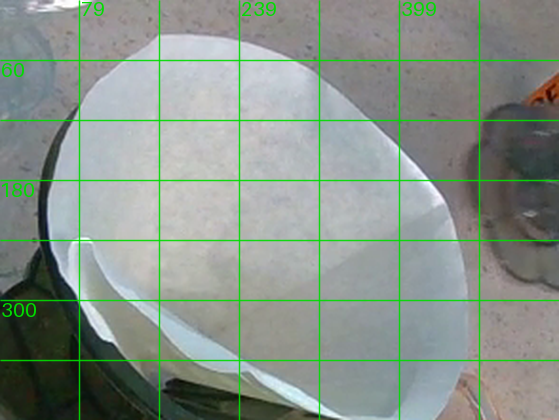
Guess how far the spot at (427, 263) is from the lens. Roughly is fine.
Looks like 0.19 meters.
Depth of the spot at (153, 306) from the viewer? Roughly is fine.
Roughly 0.14 meters from the viewpoint.
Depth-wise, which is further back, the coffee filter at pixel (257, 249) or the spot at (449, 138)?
The spot at (449, 138) sits farther back.
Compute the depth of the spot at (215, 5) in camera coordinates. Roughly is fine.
The depth is 0.49 meters.
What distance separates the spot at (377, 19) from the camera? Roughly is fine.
That's 0.58 meters.
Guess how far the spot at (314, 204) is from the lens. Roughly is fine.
Roughly 0.21 meters from the viewpoint.
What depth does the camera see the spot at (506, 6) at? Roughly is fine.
It's 0.72 meters away.
